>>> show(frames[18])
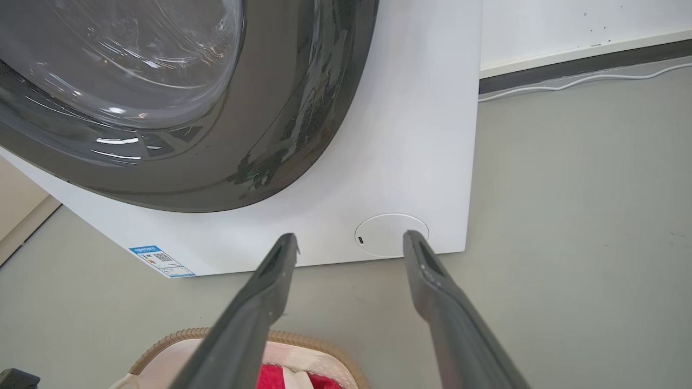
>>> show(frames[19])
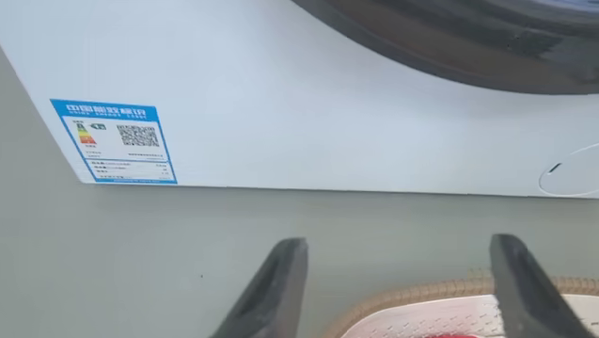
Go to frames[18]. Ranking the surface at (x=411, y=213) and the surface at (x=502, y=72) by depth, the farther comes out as the surface at (x=502, y=72).
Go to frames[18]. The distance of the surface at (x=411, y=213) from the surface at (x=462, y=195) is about 5.5 cm.
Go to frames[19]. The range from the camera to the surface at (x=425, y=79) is 31.2 cm.
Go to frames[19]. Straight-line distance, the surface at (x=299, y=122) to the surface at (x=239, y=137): 5.1 cm.
